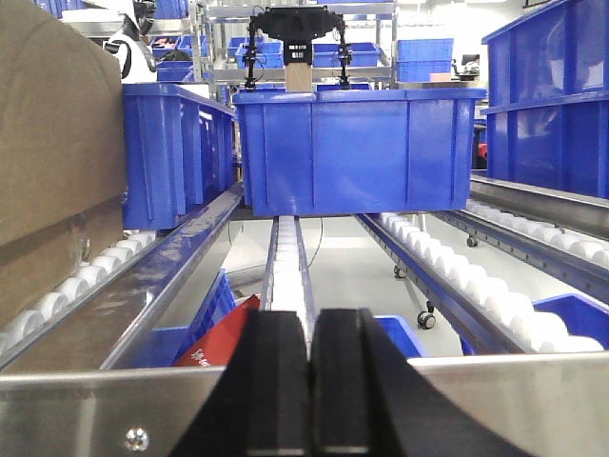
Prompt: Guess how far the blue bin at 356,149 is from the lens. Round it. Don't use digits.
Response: sixty-six centimetres

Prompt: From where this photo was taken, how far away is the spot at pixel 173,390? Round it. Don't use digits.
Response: nineteen centimetres

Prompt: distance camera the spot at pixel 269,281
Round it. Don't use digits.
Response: thirty-eight centimetres

